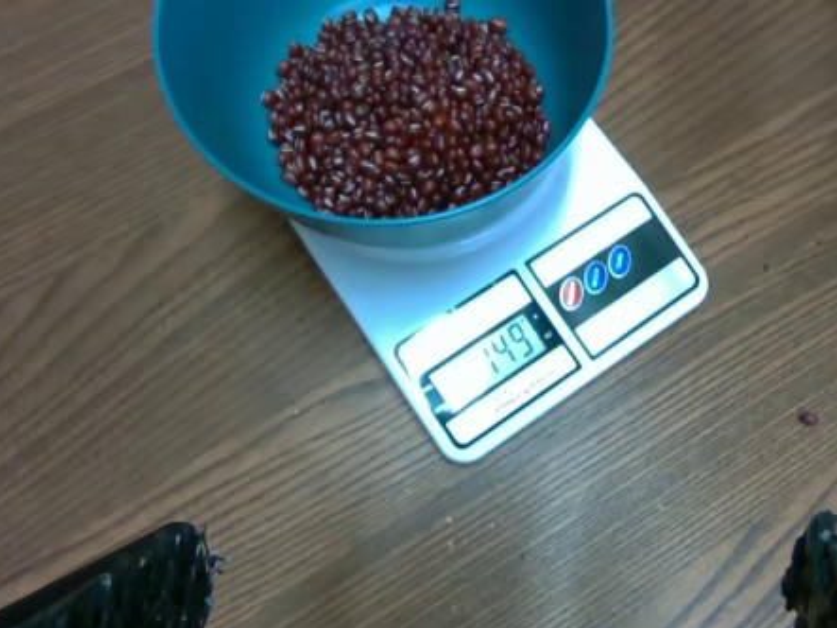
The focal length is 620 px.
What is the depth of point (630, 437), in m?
0.292
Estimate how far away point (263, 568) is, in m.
0.271
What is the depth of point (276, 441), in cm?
28.5
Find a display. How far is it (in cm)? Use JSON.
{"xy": [509, 348], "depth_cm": 28.3}
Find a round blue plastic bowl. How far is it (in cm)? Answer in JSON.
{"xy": [223, 38], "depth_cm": 24.8}
